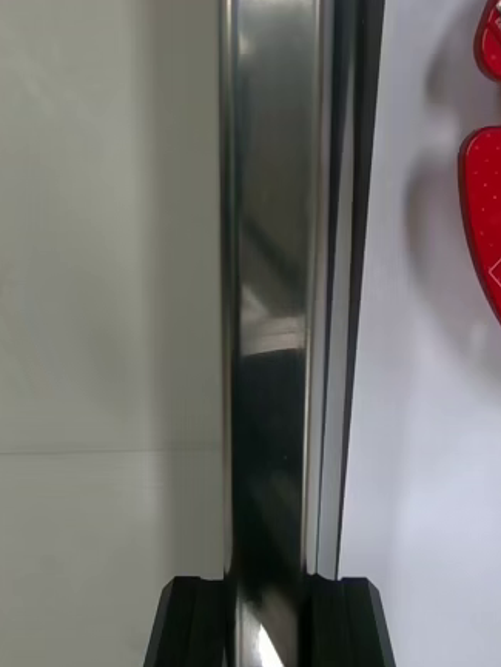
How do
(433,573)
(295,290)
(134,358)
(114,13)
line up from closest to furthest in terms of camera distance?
(295,290)
(114,13)
(134,358)
(433,573)

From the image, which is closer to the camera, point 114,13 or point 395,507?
point 114,13

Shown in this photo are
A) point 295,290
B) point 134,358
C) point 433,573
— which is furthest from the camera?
point 433,573

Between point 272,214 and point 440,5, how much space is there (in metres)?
0.06

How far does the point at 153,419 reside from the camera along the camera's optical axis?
0.12 metres

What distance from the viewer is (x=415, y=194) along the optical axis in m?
0.11

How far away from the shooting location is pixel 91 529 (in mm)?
131

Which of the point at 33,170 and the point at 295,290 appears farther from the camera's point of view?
the point at 33,170

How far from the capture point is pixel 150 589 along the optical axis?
13.8 centimetres

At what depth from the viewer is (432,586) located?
14.3 centimetres

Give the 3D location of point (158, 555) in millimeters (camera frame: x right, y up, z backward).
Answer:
(-20, -48, -135)

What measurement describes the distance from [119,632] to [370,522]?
0.06 m

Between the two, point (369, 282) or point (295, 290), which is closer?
point (295, 290)

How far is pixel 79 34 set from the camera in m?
0.10

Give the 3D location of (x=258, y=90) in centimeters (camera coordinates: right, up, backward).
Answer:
(0.1, 2.7, -6.5)

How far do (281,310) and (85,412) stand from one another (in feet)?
0.20

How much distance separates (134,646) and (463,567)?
0.255ft

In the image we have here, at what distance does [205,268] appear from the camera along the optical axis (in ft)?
0.37

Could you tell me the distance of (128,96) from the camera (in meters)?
0.10

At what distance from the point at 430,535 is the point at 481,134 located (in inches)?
3.46

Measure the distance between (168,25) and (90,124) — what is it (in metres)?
0.02

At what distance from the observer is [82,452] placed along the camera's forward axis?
125mm

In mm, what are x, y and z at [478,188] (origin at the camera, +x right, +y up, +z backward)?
(39, 25, -100)
